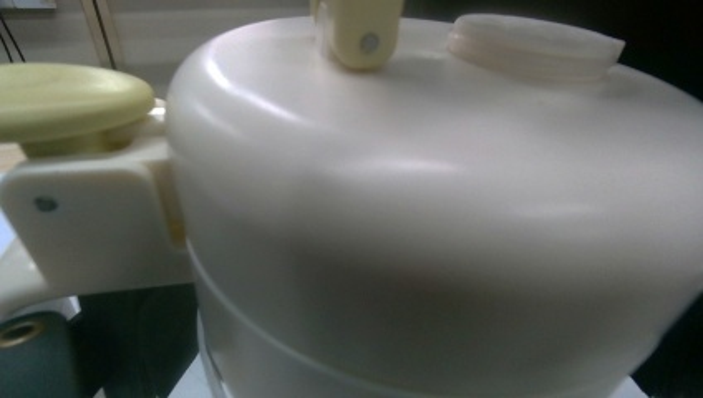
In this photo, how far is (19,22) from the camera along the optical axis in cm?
94.2

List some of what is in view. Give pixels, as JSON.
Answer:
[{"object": "white round container", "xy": [431, 216]}, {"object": "yellow lever", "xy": [70, 100]}]

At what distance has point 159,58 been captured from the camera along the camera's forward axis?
1.194m

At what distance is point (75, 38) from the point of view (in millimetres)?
1035

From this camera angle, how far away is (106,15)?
1.056 metres

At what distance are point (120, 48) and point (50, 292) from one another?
1.365 metres

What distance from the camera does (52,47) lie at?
3.312ft

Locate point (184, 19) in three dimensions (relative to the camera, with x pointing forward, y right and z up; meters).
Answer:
(1.179, -0.551, 0.595)

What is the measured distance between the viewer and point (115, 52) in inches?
43.86

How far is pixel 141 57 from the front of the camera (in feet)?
3.819

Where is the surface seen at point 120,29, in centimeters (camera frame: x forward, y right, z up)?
(109.3, -70.9, 52.2)

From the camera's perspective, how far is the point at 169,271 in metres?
0.046
